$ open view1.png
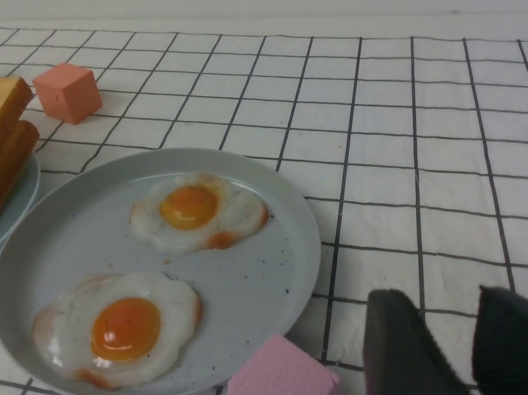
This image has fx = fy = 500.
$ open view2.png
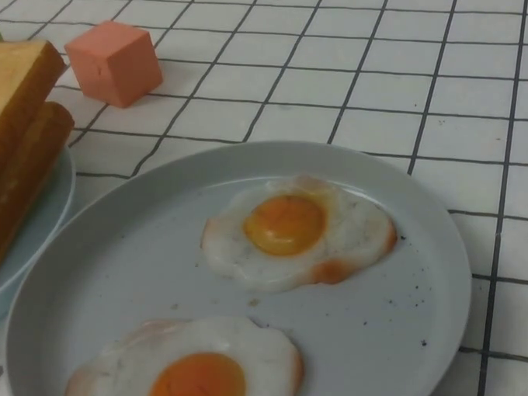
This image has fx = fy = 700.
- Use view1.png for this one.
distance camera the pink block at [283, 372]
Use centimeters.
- 20.8 cm
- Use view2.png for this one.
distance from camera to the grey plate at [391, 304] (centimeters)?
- 28.7 cm
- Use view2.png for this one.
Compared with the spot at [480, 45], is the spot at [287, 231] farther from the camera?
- no
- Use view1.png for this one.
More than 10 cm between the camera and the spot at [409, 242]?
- yes
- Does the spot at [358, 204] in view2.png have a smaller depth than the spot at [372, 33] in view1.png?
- yes
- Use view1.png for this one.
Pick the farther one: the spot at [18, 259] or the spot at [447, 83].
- the spot at [447, 83]
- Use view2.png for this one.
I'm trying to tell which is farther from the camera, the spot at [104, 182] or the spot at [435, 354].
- the spot at [104, 182]
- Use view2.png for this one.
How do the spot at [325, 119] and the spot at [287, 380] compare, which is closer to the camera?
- the spot at [287, 380]
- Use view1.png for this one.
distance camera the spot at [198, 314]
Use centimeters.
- 26.3 cm
